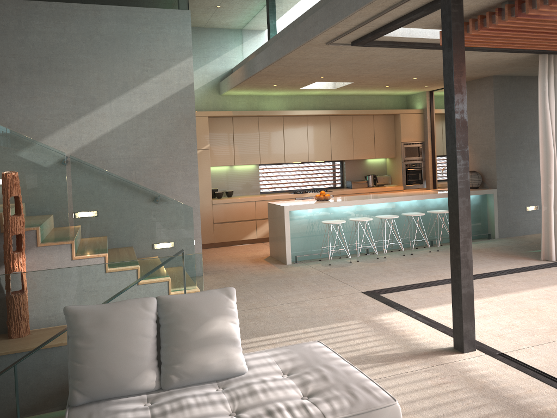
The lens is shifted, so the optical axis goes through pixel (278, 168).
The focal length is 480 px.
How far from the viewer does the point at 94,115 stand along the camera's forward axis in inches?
252

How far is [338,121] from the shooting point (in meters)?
10.1

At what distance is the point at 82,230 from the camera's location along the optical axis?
16.8 ft

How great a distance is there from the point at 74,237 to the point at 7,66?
2556 mm

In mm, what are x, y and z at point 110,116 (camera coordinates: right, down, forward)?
(-2267, -698, 6474)

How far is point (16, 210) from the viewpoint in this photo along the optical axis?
481 cm

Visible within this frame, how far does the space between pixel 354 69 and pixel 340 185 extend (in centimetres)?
387

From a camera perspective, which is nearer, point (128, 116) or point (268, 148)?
point (128, 116)

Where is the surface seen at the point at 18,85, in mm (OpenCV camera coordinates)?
(-3304, -1059, 6103)

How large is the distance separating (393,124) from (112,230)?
7082 millimetres

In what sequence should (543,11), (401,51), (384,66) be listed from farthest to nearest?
(384,66)
(401,51)
(543,11)

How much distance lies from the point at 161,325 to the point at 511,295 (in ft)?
13.9

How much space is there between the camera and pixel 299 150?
986 centimetres

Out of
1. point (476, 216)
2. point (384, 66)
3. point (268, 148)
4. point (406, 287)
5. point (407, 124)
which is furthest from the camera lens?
point (407, 124)

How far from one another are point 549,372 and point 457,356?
638mm

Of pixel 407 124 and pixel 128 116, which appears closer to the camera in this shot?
pixel 128 116

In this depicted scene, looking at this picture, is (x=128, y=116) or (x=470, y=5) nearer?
(x=470, y=5)

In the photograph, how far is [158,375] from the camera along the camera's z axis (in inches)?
104

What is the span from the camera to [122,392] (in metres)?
2.54

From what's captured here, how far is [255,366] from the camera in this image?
2.88 m

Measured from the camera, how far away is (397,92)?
415 inches

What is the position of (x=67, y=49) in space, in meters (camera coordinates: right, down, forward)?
(-2.76, -1.56, 6.29)

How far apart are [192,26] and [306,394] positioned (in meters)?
8.20
